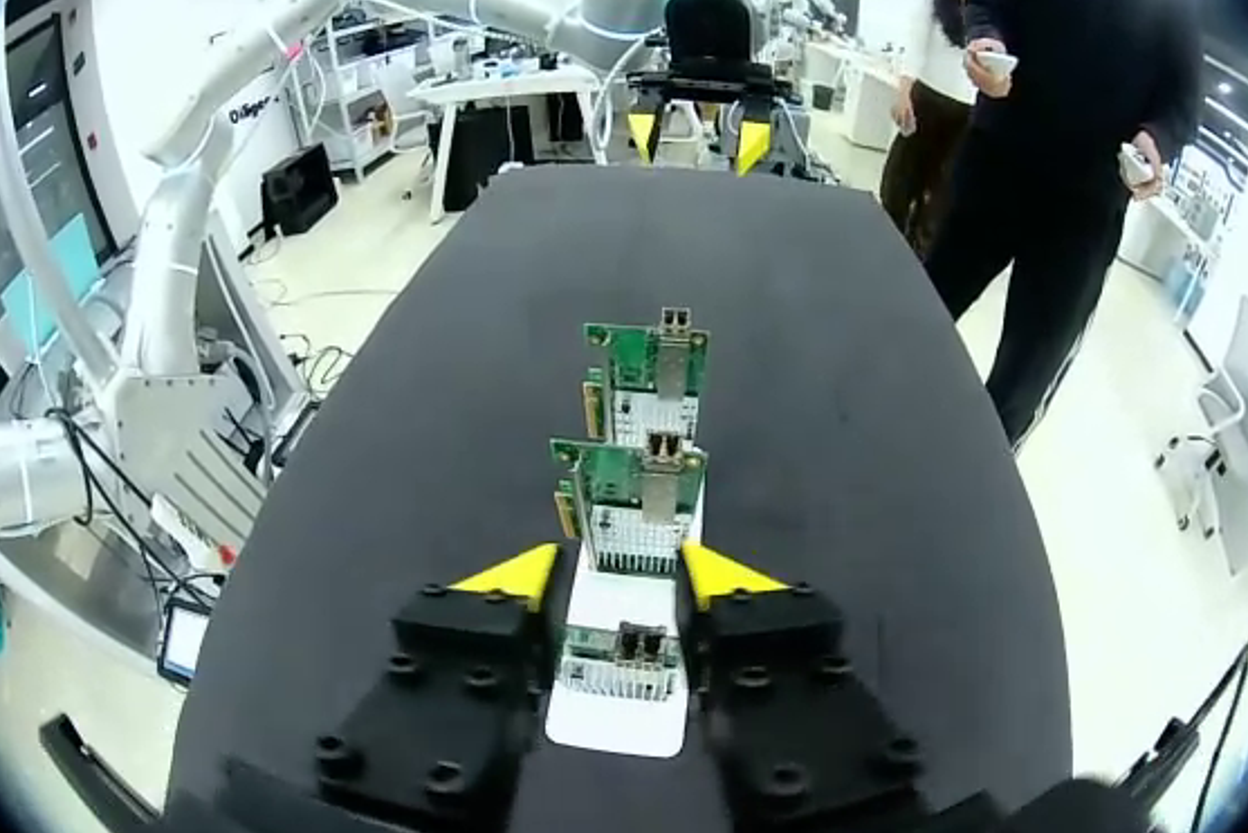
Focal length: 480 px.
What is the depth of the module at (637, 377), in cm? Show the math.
True size: about 6.4 cm
Edge pixels: (589, 377), (703, 377)
Size in pixels = 703 - 589 = 114 px
Depth = focal length * true size / size in pixels = 480 * 6.4 / 114 = 26.9 cm
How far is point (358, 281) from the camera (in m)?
2.008
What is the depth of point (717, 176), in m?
0.754
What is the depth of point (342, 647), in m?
0.244
